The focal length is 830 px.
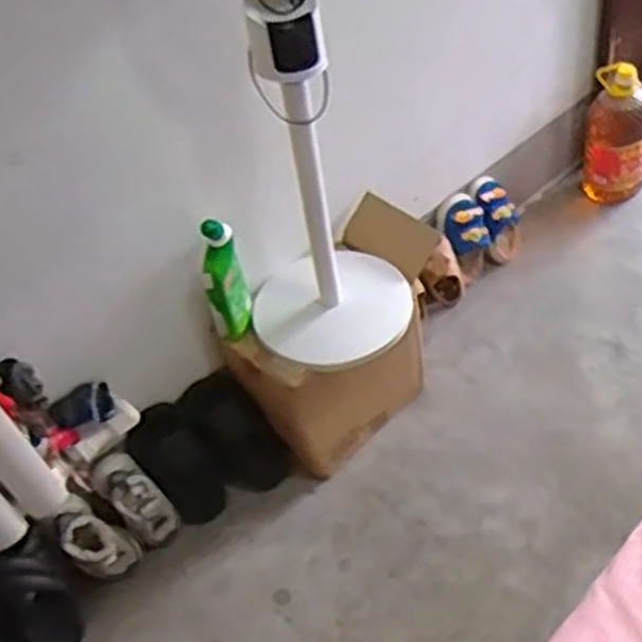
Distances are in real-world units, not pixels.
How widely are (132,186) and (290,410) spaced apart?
1.551ft

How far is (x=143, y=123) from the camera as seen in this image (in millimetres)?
1238

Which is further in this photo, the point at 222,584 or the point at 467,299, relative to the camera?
the point at 467,299

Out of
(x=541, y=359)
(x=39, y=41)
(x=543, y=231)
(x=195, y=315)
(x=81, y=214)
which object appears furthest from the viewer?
(x=543, y=231)

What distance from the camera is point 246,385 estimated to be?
5.021ft

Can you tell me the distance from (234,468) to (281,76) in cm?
77.3

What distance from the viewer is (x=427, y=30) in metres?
1.735

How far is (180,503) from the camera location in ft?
5.345

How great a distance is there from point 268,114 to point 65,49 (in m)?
0.331

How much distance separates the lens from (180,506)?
1.632 meters

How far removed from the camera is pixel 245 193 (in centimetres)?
142.1

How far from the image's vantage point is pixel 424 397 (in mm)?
1816

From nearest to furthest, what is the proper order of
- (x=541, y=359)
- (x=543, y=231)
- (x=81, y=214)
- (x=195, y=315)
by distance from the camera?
(x=81, y=214)
(x=195, y=315)
(x=541, y=359)
(x=543, y=231)

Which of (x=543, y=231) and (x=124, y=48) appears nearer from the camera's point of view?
(x=124, y=48)

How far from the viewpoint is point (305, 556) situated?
1617 millimetres

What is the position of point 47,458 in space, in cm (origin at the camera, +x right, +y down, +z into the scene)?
(-39.9, 21.1, 135.6)

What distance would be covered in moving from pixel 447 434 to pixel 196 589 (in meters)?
0.581

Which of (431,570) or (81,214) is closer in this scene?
(81,214)

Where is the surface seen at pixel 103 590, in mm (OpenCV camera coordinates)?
(-384, 499, 1612)

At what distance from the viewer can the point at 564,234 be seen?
2098 mm

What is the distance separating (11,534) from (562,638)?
2.940ft

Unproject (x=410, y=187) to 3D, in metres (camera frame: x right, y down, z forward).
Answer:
(0.205, -0.294, 1.845)

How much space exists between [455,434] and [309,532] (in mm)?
370
